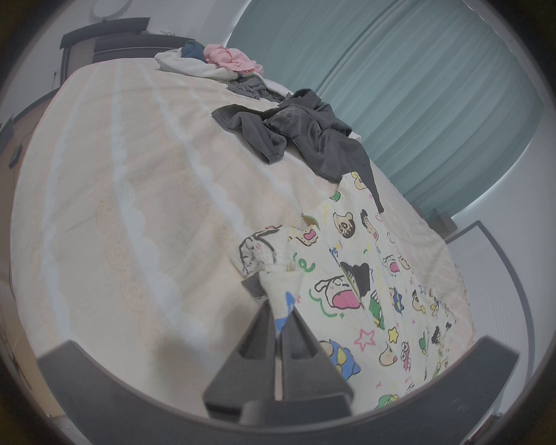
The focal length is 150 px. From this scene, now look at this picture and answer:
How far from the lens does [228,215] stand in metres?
0.128

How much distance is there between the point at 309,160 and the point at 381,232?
0.641ft

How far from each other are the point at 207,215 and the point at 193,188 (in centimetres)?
3.2

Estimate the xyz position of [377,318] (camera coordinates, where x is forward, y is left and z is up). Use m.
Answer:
(0.139, -0.119, -0.113)

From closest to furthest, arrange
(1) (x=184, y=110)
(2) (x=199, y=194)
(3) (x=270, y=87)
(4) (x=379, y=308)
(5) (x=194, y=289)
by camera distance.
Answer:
(5) (x=194, y=289)
(2) (x=199, y=194)
(4) (x=379, y=308)
(1) (x=184, y=110)
(3) (x=270, y=87)

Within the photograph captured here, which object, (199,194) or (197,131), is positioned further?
(197,131)

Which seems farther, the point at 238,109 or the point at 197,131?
the point at 238,109

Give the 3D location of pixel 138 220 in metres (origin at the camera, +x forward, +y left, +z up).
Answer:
(0.085, 0.101, 0.002)

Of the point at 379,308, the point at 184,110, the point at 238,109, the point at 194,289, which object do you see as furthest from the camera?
the point at 238,109

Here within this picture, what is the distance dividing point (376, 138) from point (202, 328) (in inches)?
61.29

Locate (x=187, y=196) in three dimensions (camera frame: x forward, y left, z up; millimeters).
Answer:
(118, 78, 23)

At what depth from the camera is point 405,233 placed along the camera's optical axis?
403 mm

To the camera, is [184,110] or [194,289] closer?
[194,289]

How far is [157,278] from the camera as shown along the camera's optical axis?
0.075 meters

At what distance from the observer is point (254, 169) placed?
181mm

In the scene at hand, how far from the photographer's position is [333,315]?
4.16 inches

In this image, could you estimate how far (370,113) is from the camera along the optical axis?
97.5 cm

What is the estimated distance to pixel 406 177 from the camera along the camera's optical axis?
1.065 m

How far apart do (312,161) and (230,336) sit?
0.252 m

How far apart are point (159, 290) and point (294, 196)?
16.1 centimetres

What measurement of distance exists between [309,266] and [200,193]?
0.116m

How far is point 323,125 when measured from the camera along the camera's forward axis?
256 mm

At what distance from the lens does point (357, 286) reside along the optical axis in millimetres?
146
